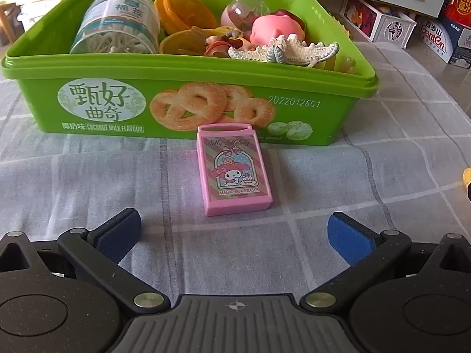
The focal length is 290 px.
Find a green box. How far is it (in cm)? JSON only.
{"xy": [73, 94], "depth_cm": 16.2}
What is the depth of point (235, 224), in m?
0.16
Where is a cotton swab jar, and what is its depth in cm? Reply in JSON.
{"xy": [121, 22], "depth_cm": 17.1}
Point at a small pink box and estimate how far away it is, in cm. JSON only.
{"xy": [233, 178], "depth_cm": 16.6}
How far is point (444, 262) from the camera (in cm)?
6.8
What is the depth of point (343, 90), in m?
0.17
